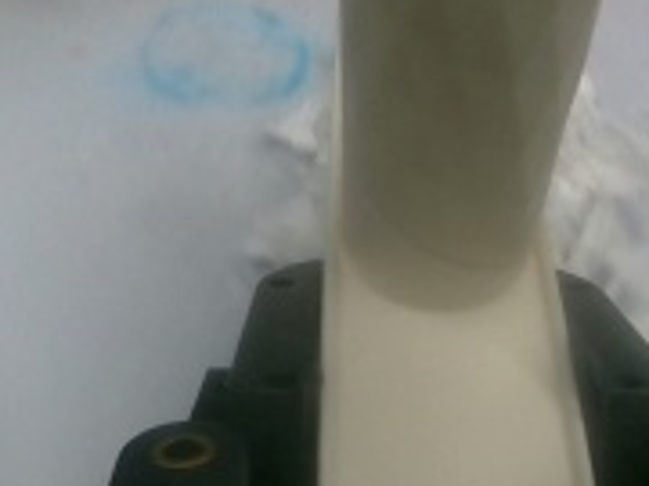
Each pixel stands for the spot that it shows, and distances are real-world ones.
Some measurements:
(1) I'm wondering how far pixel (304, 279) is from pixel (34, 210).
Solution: 117 mm
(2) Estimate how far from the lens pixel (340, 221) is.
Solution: 100 mm
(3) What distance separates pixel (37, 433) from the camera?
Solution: 168 mm
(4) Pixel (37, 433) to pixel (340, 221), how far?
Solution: 103 mm
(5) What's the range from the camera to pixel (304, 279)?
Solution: 108 mm
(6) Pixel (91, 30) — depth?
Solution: 239 mm
